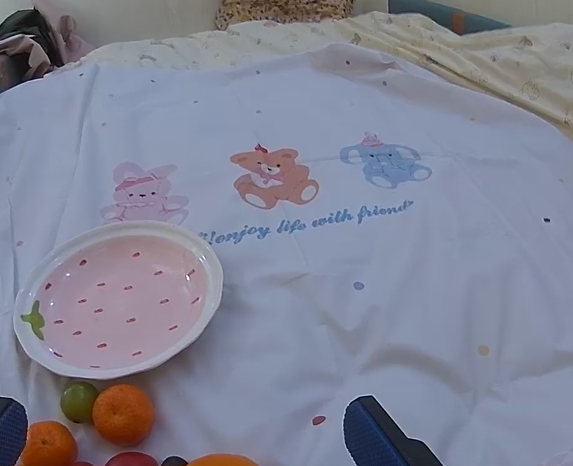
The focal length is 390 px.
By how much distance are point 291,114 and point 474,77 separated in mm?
461

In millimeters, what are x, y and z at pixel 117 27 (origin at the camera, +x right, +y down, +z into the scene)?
(-640, -900, 1362)

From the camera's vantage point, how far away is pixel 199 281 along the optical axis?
1.152ft

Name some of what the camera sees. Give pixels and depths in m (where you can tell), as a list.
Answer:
- white cartoon sheet [389,313]: 0.324 m
- green fruit [77,402]: 0.228 m
- pink strawberry-pattern plate [207,313]: 0.307 m
- yellow blanket [546,74]

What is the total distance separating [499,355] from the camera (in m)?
0.287

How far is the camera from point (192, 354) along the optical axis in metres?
0.289

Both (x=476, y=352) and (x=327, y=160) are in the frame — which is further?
(x=327, y=160)

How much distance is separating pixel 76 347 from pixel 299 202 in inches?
11.32

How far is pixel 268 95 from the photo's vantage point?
713 mm

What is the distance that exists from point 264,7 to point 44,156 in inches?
52.72

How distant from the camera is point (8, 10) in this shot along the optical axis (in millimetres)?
1097

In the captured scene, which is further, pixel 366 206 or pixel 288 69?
pixel 288 69

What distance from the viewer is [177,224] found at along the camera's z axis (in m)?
0.426

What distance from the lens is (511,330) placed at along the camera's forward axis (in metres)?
0.305

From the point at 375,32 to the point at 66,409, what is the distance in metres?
1.243

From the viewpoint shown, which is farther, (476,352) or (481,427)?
(476,352)

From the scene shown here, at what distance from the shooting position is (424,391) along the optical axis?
267 millimetres

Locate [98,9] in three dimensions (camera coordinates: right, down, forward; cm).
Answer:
(-69.5, -96.9, 127.9)
